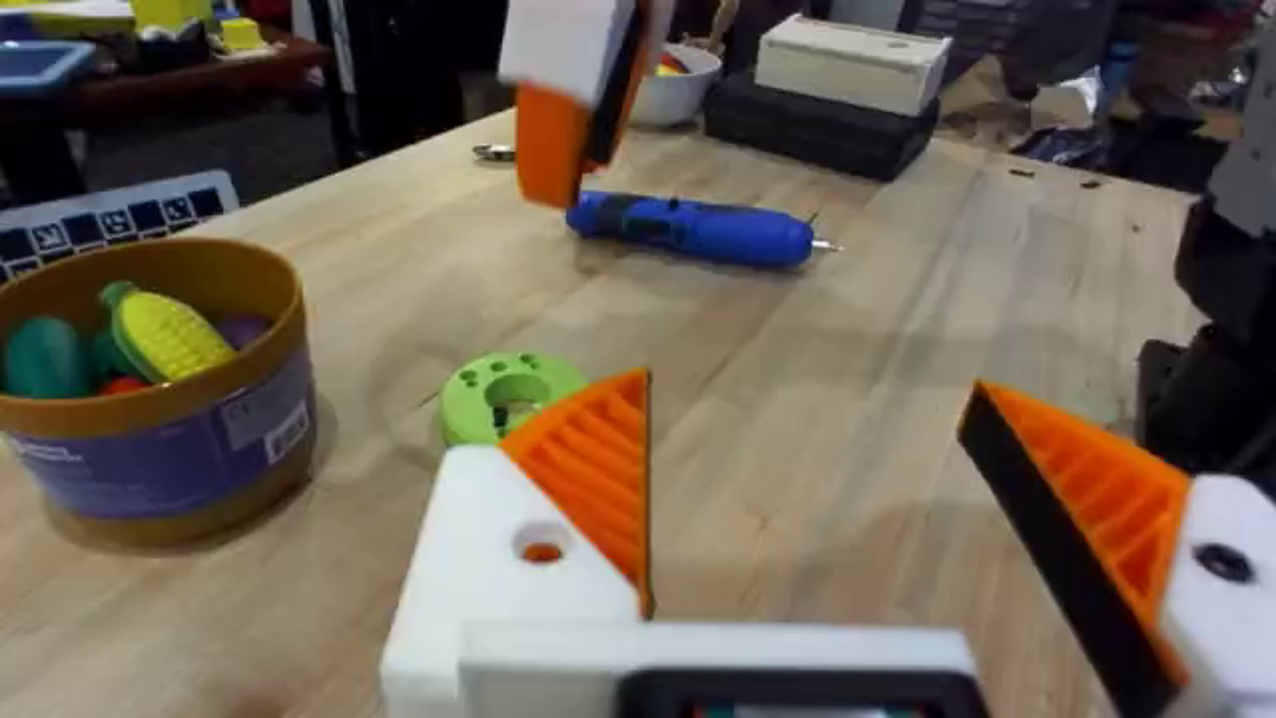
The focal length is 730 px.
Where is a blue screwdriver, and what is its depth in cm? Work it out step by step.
Position in the image: (720, 232)
Edges: (567, 213), (840, 248)
Apparent size = √((840 − 567)² + (248 − 213)²) = 275 px
Actual size ≈ 23.7 cm
Depth = focal length × actual size ÷ apparent size = 730 × 23.7 ÷ 275 = 62.9 cm
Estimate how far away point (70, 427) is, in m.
0.282
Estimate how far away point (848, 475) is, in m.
0.410
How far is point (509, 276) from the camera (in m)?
0.569
